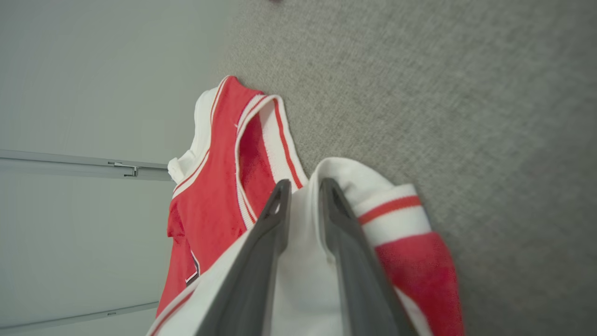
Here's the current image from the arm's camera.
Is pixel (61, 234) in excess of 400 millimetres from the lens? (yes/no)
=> Yes
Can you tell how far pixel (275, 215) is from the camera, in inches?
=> 3.3
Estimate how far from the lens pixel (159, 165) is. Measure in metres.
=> 0.706
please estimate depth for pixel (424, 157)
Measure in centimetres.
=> 7.3
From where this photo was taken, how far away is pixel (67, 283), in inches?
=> 30.1
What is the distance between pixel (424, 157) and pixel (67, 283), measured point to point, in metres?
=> 1.173
